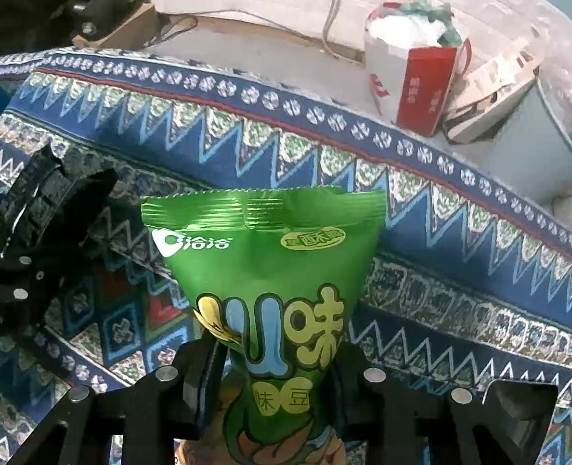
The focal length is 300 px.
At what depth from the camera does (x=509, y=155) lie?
0.500 m

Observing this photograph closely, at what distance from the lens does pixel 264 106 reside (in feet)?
0.556

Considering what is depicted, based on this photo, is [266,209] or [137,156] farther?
[137,156]

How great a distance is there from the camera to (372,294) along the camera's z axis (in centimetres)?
15.6

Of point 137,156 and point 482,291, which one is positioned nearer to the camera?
point 482,291

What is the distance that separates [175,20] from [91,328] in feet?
3.200

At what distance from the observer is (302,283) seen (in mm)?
76

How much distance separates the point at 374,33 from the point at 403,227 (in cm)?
43.6

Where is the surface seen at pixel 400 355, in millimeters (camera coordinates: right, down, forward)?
(66, 68, 149)

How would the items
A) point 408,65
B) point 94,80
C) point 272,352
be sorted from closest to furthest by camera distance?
point 272,352 → point 94,80 → point 408,65

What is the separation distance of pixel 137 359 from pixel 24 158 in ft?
0.619

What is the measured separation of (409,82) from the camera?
0.447 meters

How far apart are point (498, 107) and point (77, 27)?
1.093m

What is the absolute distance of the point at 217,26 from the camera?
28.20 inches

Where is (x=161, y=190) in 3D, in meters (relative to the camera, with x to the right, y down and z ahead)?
(-0.077, -0.027, 0.172)

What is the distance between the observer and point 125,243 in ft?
0.539

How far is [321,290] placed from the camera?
7.6cm

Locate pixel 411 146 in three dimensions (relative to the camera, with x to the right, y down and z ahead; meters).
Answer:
(0.074, -0.051, 0.160)

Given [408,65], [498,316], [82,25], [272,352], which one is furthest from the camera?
[82,25]

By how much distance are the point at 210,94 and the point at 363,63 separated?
2.210ft

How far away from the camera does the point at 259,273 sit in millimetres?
75

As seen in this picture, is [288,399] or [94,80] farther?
[94,80]
